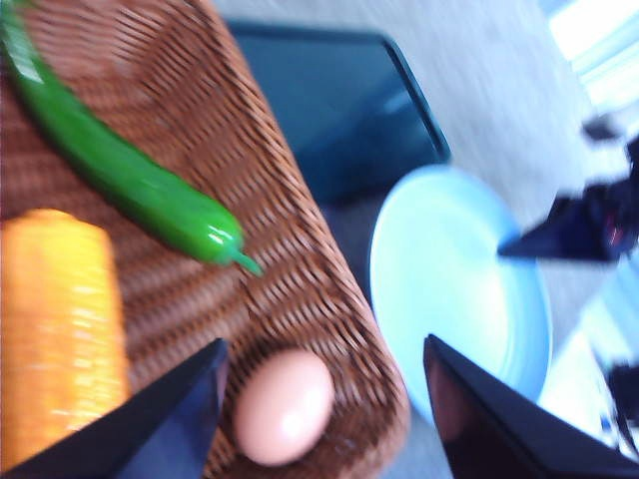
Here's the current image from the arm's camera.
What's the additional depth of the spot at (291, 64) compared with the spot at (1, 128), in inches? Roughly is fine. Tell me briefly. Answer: Roughly 6 inches farther from the camera.
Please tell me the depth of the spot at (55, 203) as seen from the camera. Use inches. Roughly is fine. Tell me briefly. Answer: Roughly 9 inches from the viewpoint.
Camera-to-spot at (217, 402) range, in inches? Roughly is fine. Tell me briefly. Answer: Somewhere near 4 inches.
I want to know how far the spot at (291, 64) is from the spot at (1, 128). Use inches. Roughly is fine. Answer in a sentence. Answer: My estimate is 9 inches.
